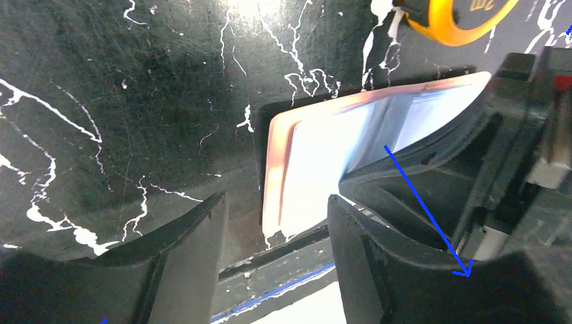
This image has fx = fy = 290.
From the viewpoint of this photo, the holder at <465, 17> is 12.6 cm away.
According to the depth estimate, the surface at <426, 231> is 16.4 cm from the camera.
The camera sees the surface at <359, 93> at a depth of 15.7 cm.
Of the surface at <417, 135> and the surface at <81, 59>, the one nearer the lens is the surface at <81, 59>.
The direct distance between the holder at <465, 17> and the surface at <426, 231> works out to 10.9 cm.
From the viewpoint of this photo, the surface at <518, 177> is 10.7 cm away.
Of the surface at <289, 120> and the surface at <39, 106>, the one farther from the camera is the surface at <289, 120>.
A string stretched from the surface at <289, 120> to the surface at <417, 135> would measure 10.2 cm.
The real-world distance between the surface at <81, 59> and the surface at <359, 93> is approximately 12.5 cm.
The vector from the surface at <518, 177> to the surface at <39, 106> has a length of 17.3 cm.
